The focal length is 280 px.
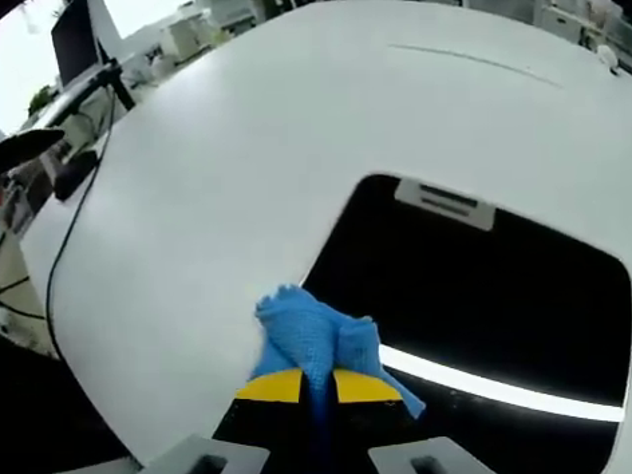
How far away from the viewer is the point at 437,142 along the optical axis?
217 mm

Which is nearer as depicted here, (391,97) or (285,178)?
(285,178)

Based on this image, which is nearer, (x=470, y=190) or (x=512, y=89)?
(x=470, y=190)

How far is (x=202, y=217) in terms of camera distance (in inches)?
8.41

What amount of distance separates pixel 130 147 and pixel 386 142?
0.351 m

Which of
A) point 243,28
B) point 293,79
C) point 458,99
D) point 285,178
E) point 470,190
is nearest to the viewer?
point 470,190

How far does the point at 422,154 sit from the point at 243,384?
0.208m

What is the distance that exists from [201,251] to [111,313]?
96 millimetres

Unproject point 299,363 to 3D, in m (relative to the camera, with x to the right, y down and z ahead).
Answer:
(-0.007, 0.052, 0.107)

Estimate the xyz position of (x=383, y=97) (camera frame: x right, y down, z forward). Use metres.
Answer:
(0.074, -0.151, 0.274)

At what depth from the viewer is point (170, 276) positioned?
7.34 inches

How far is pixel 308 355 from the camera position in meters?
0.108

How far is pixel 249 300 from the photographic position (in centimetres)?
16.5

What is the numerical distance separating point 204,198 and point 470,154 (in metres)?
0.227

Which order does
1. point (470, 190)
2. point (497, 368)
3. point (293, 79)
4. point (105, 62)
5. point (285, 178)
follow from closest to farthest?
point (497, 368), point (470, 190), point (285, 178), point (293, 79), point (105, 62)

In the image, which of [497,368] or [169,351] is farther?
[169,351]

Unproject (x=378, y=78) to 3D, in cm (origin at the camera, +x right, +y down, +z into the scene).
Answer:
(7.8, -19.5, 30.3)

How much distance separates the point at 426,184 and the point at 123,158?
37.9cm

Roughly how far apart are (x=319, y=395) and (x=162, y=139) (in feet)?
1.164

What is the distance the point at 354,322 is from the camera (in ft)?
0.402

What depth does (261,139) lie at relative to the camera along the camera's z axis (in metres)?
0.261

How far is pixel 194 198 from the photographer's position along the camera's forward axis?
229 millimetres

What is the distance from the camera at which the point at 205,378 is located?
0.140m
